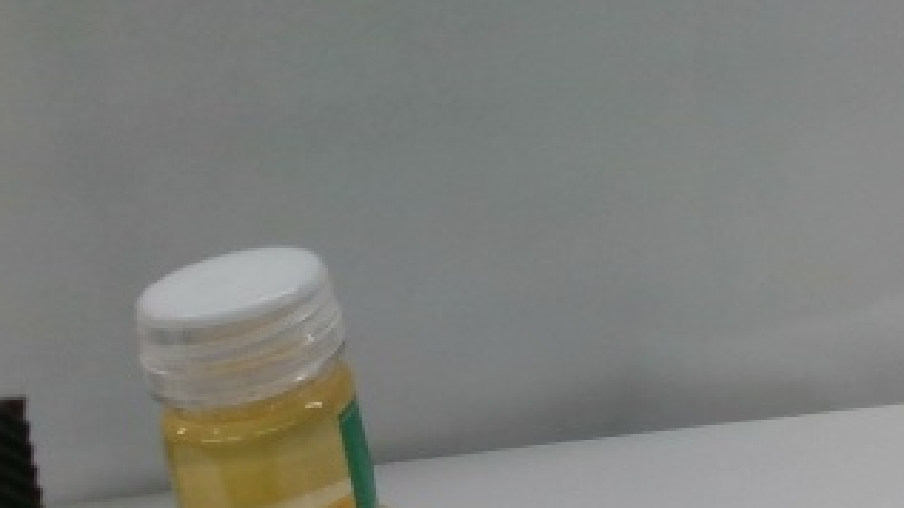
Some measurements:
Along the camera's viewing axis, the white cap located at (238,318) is 23.9 cm out.
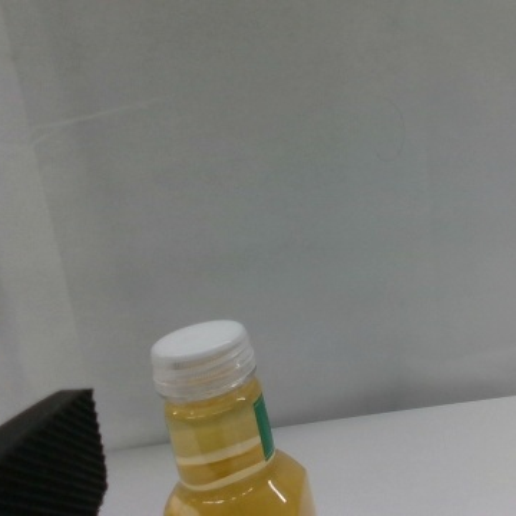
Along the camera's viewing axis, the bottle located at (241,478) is 24.9 cm out.
